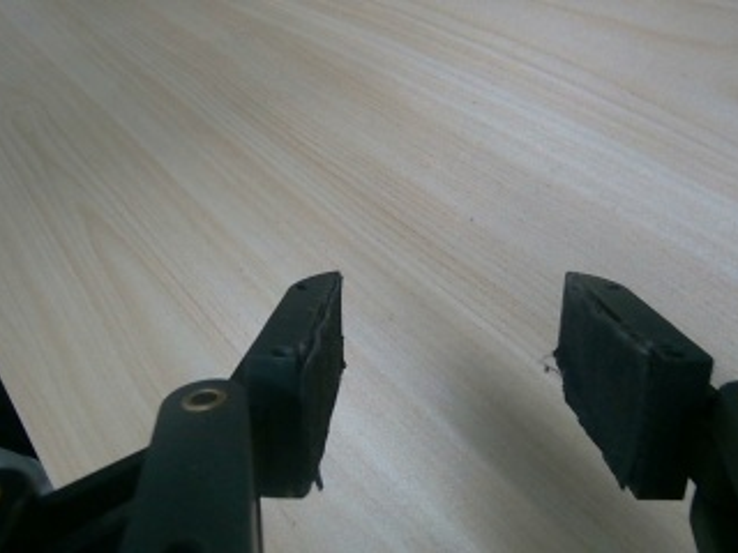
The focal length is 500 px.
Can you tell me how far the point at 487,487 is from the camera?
130mm

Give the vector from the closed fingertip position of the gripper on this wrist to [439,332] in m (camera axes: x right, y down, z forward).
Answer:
(0.004, 0.011, 0.039)

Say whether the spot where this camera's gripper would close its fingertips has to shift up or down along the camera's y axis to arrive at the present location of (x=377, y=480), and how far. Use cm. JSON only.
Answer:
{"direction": "down", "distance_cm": 5.1}

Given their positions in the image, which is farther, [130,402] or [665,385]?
[130,402]

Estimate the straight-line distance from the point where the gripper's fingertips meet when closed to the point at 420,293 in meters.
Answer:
0.05

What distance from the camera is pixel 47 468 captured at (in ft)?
0.61

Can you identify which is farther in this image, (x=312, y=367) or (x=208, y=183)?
(x=208, y=183)

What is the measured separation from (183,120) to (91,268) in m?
0.08

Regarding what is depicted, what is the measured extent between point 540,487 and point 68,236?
0.719 ft

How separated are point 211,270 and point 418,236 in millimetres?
81

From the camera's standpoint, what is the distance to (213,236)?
20.0 cm

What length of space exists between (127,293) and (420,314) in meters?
0.12

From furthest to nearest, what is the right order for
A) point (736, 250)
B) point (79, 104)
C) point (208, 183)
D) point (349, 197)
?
point (79, 104), point (208, 183), point (349, 197), point (736, 250)

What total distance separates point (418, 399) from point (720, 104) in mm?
128

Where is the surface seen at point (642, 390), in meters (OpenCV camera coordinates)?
(0.036, 0.015, 0.064)

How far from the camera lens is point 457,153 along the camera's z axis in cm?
17.2

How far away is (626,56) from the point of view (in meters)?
0.16

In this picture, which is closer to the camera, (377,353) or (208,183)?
(377,353)

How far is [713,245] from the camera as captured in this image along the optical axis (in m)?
0.13

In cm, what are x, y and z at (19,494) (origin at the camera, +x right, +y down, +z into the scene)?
(-3.8, 2.4, 5.8)

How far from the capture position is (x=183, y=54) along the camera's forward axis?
25.4cm

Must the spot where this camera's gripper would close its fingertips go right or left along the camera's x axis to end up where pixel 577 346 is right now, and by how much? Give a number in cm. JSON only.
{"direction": "right", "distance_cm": 1.8}

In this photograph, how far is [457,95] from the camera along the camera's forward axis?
0.597 ft

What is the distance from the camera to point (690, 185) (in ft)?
0.45

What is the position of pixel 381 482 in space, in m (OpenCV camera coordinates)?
(0.004, 0.058, 0.141)

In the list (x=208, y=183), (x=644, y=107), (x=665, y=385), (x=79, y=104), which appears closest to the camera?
(x=665, y=385)

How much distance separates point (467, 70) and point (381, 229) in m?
0.07
